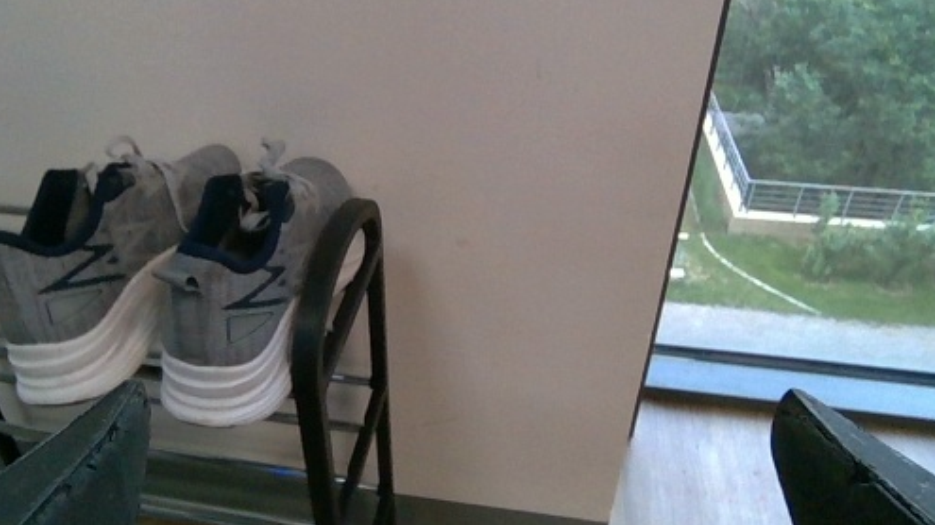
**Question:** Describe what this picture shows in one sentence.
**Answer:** A pair of grey sneakers with white soles sits on a dark metal rack against a plain wall, beside a large window looking out on grass and trees.

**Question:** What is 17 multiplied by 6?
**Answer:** 17 multiplied by 6 is 102.

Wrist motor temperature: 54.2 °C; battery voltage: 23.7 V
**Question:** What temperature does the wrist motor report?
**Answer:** 54.2 °C

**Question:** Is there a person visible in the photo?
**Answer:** No, there is no person in view.

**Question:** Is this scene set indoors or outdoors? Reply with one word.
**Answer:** Indoors

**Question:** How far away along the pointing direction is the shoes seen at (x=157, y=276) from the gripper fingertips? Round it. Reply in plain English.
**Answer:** 26 cm along the approach axis.

